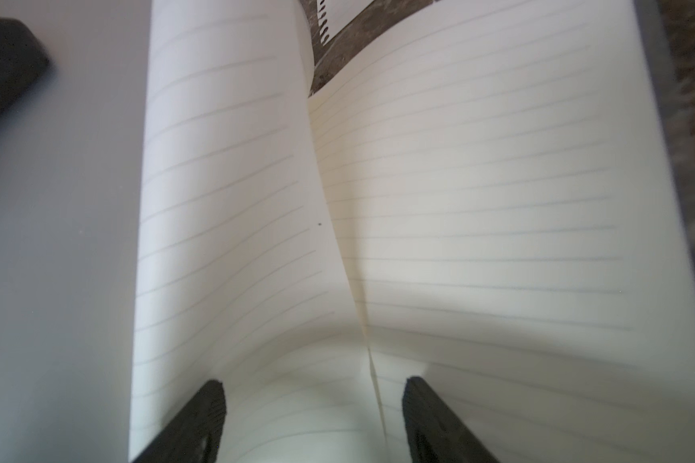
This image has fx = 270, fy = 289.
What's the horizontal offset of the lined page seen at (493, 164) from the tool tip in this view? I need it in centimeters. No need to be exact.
Right by 7cm.
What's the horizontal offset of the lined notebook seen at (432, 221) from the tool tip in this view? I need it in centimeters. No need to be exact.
Right by 5cm.
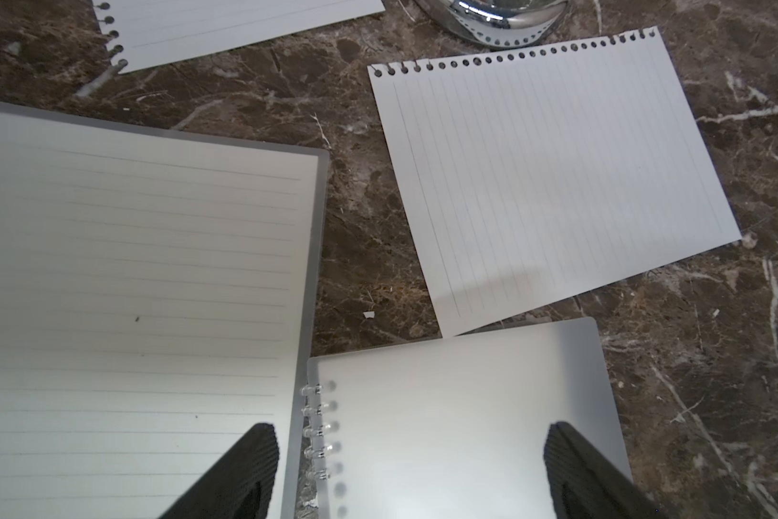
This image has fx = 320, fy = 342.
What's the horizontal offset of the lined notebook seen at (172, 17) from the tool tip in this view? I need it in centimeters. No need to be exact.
Left by 15cm.
